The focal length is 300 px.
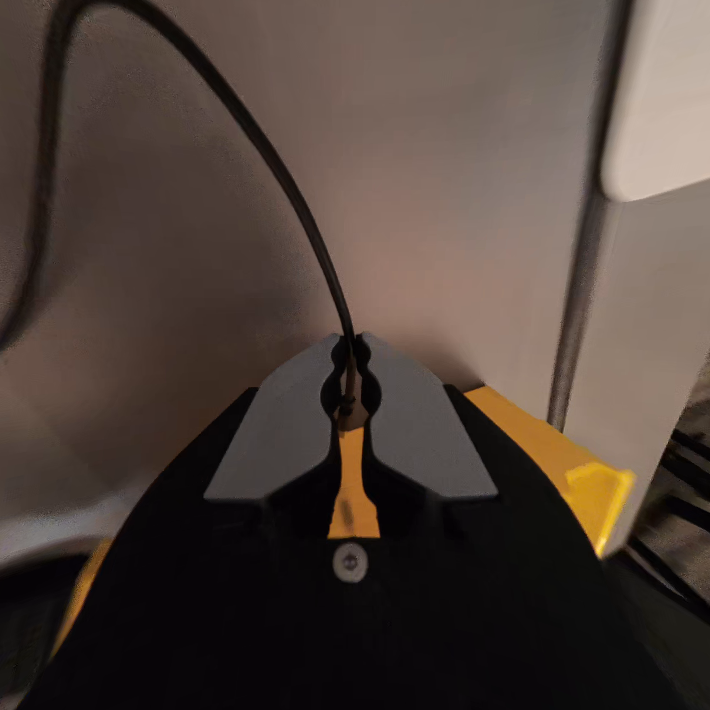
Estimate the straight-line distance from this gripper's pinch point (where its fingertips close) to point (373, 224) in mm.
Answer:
67

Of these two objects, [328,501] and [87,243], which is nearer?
[328,501]

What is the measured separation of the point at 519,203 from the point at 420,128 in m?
0.075

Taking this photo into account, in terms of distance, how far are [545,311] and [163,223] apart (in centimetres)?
24.5

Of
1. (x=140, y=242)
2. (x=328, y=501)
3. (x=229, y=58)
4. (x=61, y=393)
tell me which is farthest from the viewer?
(x=61, y=393)

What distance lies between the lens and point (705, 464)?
2.058 meters

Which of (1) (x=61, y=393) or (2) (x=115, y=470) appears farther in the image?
(2) (x=115, y=470)

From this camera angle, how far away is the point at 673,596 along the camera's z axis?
0.743 metres

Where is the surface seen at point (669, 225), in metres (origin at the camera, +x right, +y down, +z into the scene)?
(0.220, -0.090, 0.208)

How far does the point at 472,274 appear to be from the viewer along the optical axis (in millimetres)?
191

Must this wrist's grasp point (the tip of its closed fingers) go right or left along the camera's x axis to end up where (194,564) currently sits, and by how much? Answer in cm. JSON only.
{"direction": "left", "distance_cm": 2.7}

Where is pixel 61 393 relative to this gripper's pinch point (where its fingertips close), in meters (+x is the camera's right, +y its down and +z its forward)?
(-0.162, 0.028, 0.020)

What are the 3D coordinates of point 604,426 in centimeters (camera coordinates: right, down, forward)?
(26.2, 7.5, 31.2)

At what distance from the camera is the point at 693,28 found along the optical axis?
0.482 feet

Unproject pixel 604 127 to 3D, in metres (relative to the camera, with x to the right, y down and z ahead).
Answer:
(0.139, -0.127, 0.166)

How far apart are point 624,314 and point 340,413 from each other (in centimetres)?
24.3

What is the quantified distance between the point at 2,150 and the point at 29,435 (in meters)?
0.147

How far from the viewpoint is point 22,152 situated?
0.383 feet

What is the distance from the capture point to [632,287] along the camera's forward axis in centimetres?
22.9

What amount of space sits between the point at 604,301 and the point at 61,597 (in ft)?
1.481

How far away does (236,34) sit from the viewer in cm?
11.4

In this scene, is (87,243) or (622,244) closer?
(87,243)

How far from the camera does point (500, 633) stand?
4.3 centimetres

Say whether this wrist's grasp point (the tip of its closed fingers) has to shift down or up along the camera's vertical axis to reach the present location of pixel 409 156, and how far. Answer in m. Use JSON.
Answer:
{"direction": "up", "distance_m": 0.093}

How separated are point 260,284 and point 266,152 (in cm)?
6.4

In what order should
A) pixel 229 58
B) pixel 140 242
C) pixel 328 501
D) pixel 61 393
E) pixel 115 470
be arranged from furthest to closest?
pixel 115 470 → pixel 61 393 → pixel 140 242 → pixel 229 58 → pixel 328 501

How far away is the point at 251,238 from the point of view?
15.1cm
